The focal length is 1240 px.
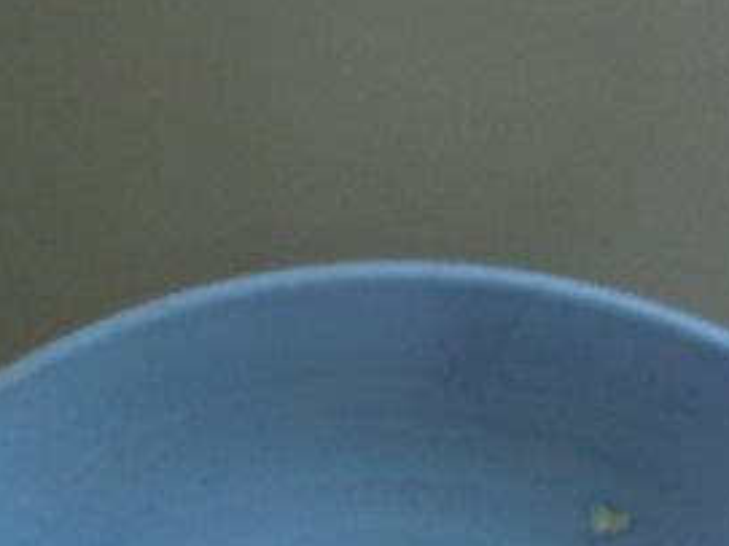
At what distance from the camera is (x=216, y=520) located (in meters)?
0.195

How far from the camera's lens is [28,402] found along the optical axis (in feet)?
0.581

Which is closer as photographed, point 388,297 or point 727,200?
point 388,297

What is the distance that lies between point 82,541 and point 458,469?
0.060 m

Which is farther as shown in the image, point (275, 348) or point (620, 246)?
point (620, 246)

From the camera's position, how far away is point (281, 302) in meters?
0.179

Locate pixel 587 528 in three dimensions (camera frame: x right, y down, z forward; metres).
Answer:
(0.034, 0.040, 0.197)

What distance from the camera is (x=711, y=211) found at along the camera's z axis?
212mm

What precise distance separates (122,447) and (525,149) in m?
0.084

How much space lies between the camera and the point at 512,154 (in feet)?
0.699

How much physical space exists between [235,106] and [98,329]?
5.5cm

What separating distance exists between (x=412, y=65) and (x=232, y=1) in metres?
0.033

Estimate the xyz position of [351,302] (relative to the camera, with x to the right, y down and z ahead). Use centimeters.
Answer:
(-0.2, 0.4, 18.0)

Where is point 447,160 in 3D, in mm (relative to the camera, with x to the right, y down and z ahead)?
(14, -19, 213)

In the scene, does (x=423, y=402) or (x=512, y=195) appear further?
(x=512, y=195)

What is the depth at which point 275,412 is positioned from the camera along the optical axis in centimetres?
19.1

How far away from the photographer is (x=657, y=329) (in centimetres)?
17.8

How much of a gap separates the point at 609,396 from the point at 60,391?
0.081 meters

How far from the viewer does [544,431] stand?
0.192 metres

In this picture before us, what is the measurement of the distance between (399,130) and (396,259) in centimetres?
2.2

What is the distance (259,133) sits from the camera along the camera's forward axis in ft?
0.698
